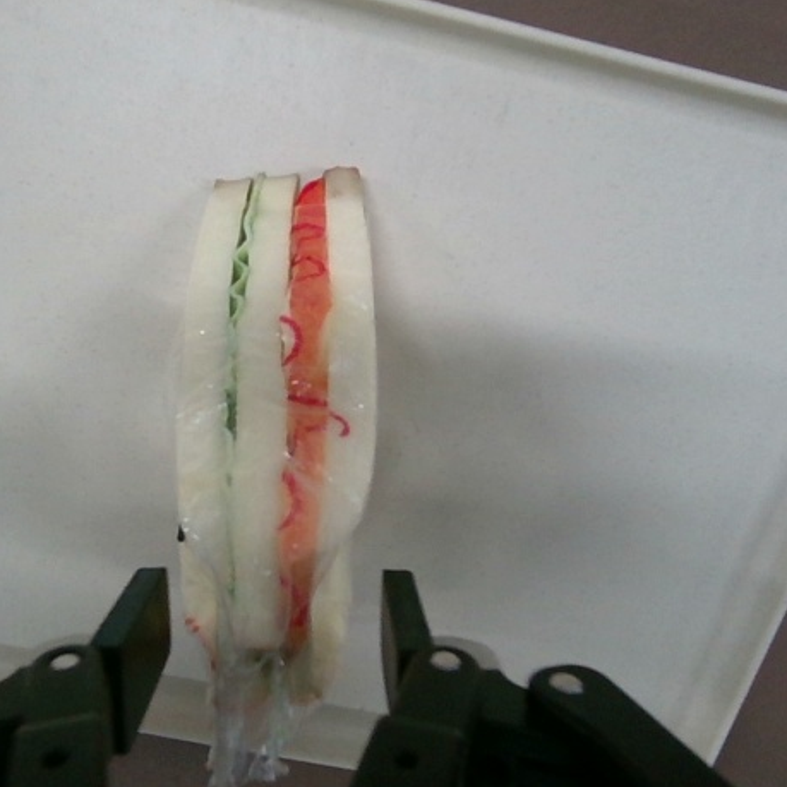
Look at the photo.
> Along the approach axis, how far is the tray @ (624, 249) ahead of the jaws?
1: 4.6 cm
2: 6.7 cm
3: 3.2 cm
2: 6.7 cm
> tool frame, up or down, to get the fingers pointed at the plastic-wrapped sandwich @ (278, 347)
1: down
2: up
2: up
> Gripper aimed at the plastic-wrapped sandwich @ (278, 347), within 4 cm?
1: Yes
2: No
2: No
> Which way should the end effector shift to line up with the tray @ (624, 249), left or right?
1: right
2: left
1: right
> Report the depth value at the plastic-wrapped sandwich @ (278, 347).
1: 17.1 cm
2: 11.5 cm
1: 17.1 cm
